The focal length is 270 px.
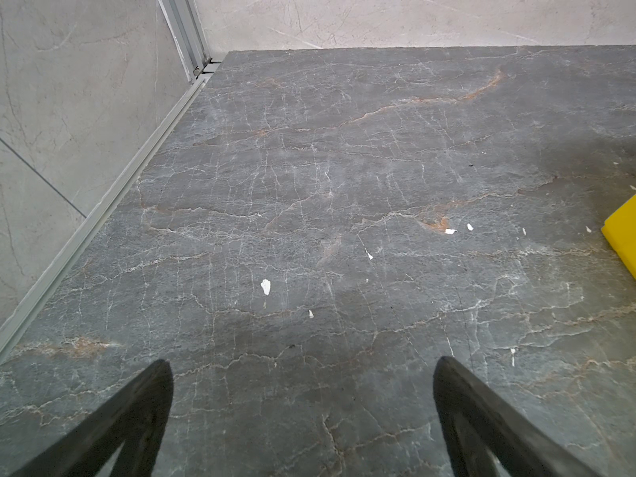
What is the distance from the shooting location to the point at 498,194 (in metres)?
0.21

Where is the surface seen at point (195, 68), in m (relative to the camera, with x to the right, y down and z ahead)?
(-0.184, -0.238, 0.384)

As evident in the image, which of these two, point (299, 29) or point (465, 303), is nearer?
point (465, 303)

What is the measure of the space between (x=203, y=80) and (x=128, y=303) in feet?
1.04

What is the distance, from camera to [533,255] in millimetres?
179

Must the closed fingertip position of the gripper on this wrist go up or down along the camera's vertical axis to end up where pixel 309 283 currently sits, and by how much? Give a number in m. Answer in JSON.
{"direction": "up", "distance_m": 0.021}

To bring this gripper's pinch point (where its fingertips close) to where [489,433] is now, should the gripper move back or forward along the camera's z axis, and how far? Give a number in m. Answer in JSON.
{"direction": "back", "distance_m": 0.024}

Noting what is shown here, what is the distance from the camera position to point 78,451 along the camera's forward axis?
0.06 meters

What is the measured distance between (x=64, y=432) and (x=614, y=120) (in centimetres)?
45.3

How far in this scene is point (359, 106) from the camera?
0.926 ft

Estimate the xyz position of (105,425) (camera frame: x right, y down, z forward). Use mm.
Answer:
(-54, 44, 66)

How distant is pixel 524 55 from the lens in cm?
32.2

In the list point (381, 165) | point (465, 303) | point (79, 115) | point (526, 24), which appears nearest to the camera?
point (465, 303)

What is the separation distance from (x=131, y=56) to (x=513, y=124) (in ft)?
1.37

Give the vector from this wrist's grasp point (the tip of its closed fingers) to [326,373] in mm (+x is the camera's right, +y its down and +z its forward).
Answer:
(10, 20, 52)

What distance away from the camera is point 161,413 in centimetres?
9.1

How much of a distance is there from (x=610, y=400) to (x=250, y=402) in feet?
0.57

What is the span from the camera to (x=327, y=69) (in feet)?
1.10

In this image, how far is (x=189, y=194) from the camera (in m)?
0.23

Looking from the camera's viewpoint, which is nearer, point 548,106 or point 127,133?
point 548,106

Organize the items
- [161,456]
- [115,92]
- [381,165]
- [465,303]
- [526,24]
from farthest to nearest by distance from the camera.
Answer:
[526,24] > [115,92] > [381,165] > [465,303] > [161,456]

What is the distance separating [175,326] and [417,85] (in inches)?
12.64

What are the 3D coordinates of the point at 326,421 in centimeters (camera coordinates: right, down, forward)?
(0.4, 8.5, 13.7)

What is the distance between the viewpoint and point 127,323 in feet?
0.55

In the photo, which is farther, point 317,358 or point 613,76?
point 613,76

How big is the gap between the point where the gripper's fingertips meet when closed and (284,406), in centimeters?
5.7

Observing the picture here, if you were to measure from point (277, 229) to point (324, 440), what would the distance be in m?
0.12
